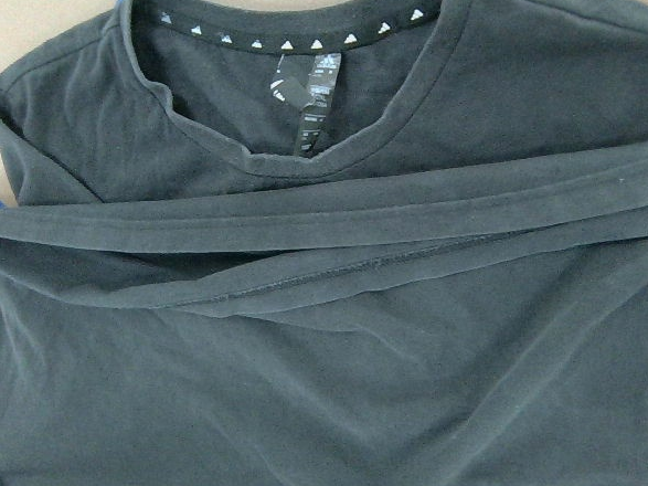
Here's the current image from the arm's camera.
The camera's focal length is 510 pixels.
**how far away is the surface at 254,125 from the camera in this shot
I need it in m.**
0.307 metres

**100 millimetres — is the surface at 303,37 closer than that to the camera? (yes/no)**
no

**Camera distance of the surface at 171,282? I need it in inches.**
11.8 inches

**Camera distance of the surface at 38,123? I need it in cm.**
33.2 centimetres

